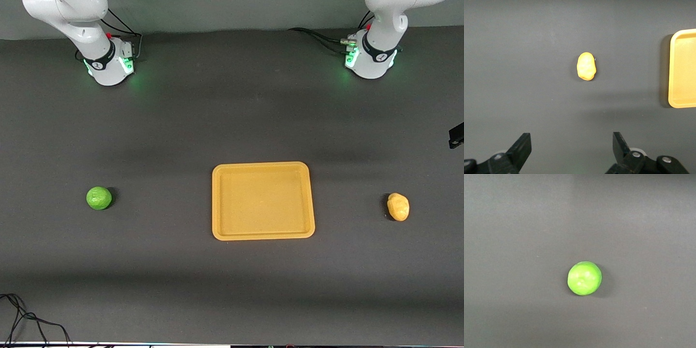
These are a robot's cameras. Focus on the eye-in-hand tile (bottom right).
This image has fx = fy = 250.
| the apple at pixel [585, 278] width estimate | 7.8 cm |
